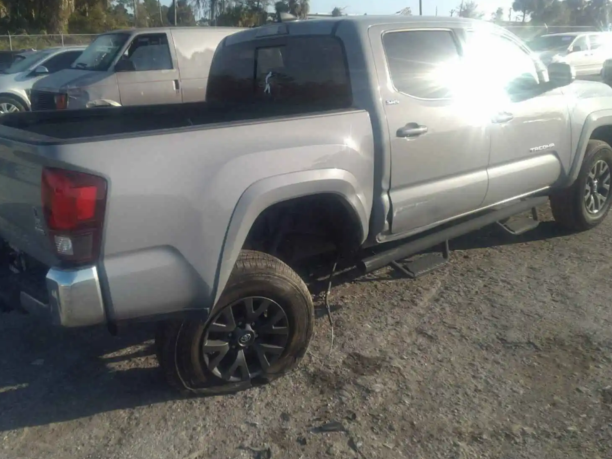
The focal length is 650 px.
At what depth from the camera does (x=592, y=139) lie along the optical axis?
6.18m

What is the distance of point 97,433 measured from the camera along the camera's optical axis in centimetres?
330

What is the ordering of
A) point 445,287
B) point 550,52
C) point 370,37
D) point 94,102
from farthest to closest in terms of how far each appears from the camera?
point 550,52
point 94,102
point 445,287
point 370,37

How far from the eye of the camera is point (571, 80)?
5.23 metres

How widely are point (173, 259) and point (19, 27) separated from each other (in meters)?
41.4

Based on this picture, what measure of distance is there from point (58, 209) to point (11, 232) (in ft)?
2.37

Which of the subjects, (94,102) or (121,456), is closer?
(121,456)

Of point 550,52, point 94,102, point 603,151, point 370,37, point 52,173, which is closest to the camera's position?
point 52,173

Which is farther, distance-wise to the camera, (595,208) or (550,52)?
(550,52)

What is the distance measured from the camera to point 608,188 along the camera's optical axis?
6408 millimetres

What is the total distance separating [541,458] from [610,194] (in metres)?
3.97

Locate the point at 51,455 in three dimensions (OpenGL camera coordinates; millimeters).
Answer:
(-1222, -1083, -3120)

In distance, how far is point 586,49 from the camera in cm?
2175

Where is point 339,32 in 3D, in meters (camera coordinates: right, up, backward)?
(0.21, 1.23, -4.07)

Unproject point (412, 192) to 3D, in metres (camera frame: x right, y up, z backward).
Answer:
(0.68, 0.24, -4.24)

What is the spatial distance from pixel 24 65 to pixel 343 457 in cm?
1284

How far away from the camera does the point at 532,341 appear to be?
4219mm

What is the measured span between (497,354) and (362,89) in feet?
5.89

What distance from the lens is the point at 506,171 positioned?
16.4 ft

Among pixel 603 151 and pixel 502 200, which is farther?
pixel 603 151

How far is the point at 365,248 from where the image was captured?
4.23m

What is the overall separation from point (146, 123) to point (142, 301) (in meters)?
2.22

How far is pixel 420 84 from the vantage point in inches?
170
